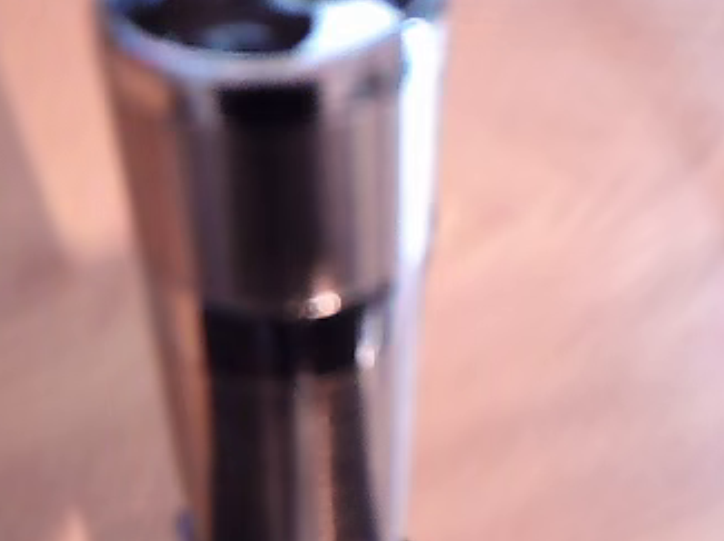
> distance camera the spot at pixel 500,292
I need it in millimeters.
It's roughly 270 mm from the lens.
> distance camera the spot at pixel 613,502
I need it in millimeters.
Its depth is about 275 mm.
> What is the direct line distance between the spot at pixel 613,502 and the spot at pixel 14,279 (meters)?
Best guess: 0.167 m.
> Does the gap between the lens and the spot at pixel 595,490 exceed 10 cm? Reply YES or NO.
YES
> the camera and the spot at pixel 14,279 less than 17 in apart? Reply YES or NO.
YES
